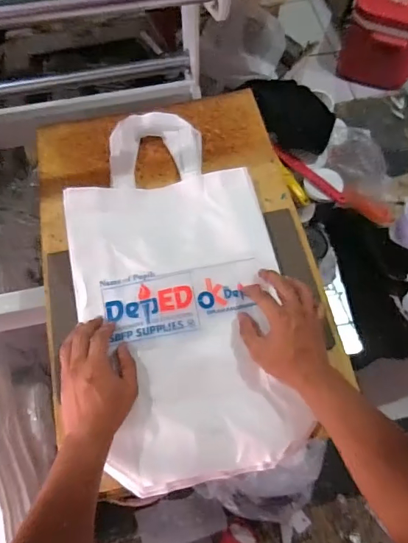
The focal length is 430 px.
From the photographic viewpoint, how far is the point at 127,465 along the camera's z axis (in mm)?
531

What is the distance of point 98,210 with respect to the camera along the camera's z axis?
65.2 cm

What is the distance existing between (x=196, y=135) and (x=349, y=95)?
1.437m

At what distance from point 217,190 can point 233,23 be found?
1240 millimetres

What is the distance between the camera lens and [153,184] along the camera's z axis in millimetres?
722

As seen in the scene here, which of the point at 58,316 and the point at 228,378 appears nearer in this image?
the point at 228,378

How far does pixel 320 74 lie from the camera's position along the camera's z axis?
2033 millimetres

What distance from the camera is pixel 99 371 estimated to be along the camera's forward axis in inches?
20.58

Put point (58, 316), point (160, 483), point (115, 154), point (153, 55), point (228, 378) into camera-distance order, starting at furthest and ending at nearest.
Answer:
1. point (153, 55)
2. point (115, 154)
3. point (58, 316)
4. point (228, 378)
5. point (160, 483)

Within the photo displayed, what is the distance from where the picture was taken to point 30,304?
767 millimetres

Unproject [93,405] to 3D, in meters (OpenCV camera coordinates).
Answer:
(-0.127, 0.155, 0.494)

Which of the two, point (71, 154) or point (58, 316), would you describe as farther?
point (71, 154)

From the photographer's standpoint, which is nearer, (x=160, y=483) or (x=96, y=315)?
(x=160, y=483)

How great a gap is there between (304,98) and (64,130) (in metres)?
0.705

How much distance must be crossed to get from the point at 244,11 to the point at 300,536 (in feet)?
5.852

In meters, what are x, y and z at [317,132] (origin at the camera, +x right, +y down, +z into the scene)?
(0.293, -0.361, 1.107)

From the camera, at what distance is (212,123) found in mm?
766

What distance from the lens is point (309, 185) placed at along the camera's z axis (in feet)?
3.514

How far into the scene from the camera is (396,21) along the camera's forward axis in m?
1.775

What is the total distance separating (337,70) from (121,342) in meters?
1.916

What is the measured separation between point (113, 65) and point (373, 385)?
132.2 centimetres

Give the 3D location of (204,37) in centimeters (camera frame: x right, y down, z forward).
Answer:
(0.1, -89.7, 164.0)

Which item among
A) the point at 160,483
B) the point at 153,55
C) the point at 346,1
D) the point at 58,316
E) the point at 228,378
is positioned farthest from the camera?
the point at 346,1
